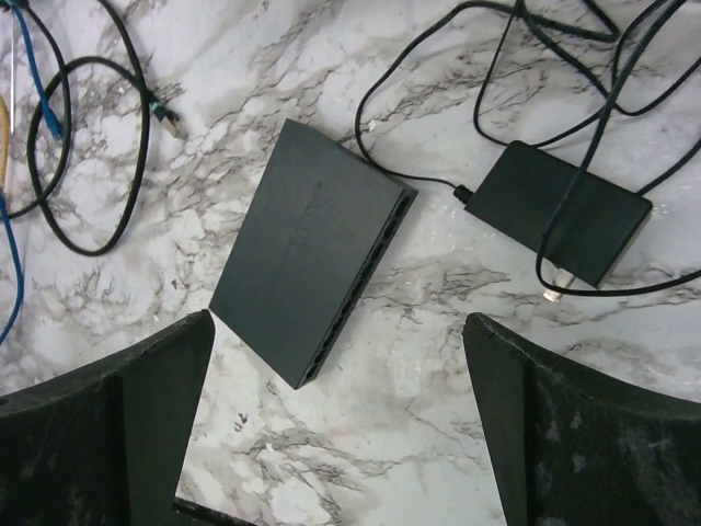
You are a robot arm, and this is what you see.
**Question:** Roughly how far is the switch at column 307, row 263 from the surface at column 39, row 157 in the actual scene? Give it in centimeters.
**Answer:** approx 41.5 centimeters

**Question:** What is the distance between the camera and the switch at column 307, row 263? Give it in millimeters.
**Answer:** 286 millimeters from the camera.

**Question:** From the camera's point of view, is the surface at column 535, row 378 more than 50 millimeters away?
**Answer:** Yes.

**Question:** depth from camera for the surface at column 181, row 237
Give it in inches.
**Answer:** Approximately 15.1 inches.

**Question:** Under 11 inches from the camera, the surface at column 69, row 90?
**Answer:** No.

